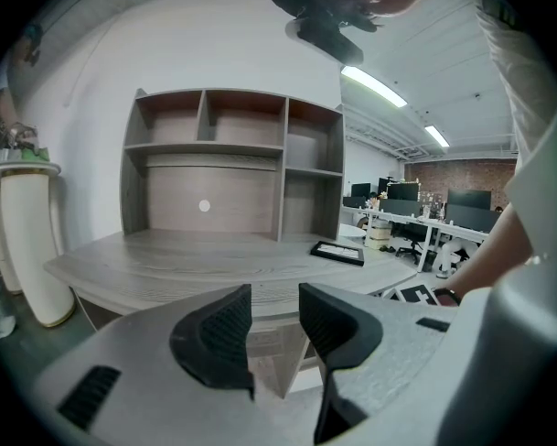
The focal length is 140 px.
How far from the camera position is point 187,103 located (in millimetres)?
392

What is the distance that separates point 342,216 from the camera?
3881 millimetres

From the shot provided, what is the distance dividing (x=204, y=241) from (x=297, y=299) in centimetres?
36.9

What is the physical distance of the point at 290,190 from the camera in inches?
24.19

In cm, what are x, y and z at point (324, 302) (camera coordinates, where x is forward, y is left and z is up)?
(8.1, -2.9, -5.1)

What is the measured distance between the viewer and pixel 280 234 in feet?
1.657

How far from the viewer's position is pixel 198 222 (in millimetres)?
545

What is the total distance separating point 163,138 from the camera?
430mm

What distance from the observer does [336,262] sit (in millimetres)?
357

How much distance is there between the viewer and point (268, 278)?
27.0 centimetres

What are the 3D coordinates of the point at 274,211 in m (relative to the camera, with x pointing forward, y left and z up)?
(0.557, 0.015, 0.048)

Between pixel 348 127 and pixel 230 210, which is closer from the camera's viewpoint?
pixel 230 210

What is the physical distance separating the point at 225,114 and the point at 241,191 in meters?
0.355

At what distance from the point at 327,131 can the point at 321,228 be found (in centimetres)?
48.6

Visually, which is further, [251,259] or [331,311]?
[251,259]

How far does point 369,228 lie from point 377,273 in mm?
2922

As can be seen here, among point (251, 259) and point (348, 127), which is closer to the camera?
point (251, 259)
